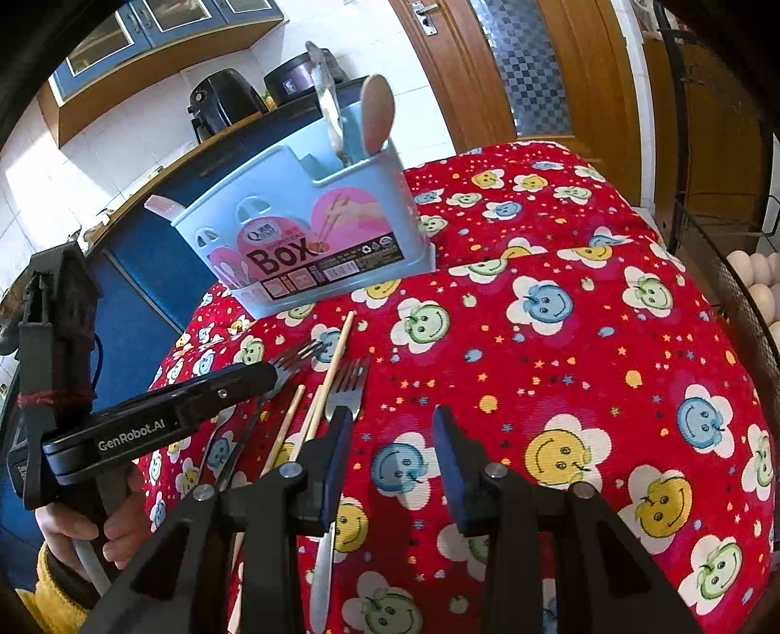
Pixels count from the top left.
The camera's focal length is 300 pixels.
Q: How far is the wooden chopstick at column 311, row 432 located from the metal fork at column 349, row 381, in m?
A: 0.039
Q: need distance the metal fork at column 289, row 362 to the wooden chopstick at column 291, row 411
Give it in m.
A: 0.036
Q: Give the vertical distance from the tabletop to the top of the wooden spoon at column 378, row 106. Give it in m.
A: 0.137
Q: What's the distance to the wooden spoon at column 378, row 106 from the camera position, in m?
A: 0.121
